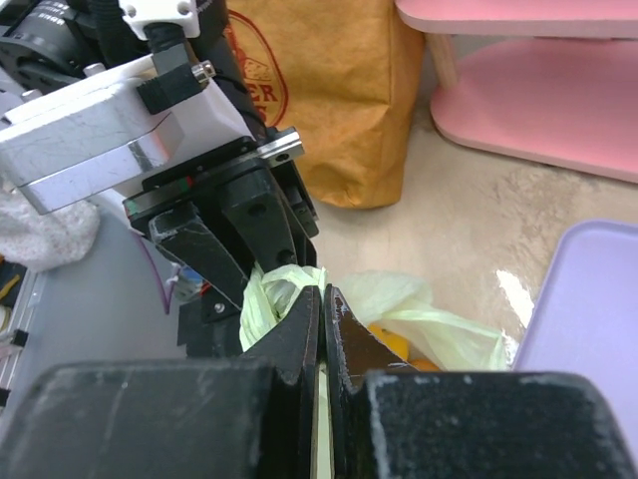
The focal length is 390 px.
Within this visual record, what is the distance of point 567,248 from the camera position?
39.6 centimetres

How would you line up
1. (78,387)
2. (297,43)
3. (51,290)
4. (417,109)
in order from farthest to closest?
1. (51,290)
2. (417,109)
3. (297,43)
4. (78,387)

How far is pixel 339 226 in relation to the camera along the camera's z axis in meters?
0.546

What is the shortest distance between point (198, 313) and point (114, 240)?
32.2 cm

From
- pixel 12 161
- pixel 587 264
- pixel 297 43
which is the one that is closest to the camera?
pixel 12 161

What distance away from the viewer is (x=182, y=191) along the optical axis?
0.158 m

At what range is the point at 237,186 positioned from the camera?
0.156m

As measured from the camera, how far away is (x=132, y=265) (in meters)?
0.703

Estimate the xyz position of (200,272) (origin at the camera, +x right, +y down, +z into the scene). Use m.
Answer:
(-0.057, 0.012, 0.178)

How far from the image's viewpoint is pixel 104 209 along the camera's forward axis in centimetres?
84.5

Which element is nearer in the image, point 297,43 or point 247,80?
point 297,43

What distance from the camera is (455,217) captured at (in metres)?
0.474

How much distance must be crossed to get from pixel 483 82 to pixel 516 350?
1.148ft

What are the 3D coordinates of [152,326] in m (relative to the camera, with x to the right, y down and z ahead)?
(-0.271, 0.126, 0.604)

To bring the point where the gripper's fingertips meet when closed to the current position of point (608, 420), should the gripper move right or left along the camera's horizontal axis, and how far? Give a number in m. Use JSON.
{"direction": "right", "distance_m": 0.024}

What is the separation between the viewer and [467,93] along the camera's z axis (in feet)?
1.709

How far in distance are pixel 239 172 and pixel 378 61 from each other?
1.059 feet

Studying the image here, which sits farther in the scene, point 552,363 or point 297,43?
point 297,43

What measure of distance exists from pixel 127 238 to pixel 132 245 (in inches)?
1.33

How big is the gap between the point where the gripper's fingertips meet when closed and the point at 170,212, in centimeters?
6.9

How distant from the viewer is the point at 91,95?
0.329 ft

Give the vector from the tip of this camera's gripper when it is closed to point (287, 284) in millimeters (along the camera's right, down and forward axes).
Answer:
(-17, 1, 36)

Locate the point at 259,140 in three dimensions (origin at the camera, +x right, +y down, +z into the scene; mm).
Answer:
(-29, -45, 169)

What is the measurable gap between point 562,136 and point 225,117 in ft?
1.370

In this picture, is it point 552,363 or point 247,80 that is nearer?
point 552,363

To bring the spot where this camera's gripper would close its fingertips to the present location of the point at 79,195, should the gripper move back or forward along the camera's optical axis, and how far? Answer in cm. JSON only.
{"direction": "back", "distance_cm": 3.9}

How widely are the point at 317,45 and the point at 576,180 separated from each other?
1.049ft
